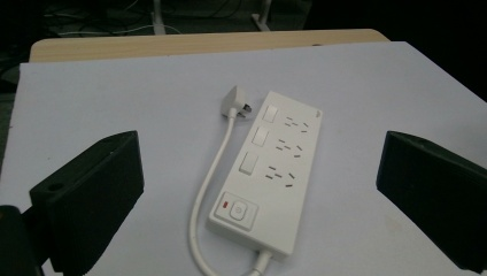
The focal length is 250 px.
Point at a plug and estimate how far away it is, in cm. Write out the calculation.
Location: (233, 100)
Opposite edges: (226, 95), (245, 114)
Apparent size = sqrt((245 - 226)^2 + (114 - 95)^2) = 27 px
True size ≈ 3.9 cm
Depth = focal length * true size / apparent size = 250 * 3.9 / 27 = 36.1 cm
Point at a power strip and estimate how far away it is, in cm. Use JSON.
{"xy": [254, 217], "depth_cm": 24.3}
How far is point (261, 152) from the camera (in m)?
0.29
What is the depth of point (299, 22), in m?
1.98
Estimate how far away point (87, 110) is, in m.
0.31
